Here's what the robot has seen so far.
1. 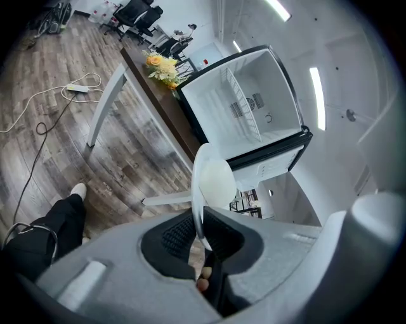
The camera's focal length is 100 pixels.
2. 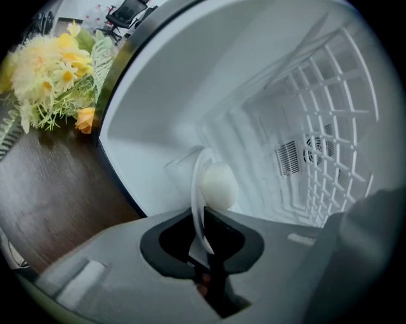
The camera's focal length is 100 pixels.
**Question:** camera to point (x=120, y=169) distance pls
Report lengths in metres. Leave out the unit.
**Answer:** 0.067

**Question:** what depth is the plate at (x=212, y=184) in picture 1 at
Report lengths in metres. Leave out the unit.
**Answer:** 0.132

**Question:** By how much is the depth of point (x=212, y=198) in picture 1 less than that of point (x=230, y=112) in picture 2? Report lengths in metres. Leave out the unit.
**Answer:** 0.068

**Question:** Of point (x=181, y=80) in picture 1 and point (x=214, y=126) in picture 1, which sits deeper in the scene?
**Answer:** point (x=214, y=126) in picture 1

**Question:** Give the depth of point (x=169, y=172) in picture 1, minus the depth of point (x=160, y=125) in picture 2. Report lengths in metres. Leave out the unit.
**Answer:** 1.180

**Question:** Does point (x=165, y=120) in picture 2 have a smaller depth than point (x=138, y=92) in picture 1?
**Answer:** Yep

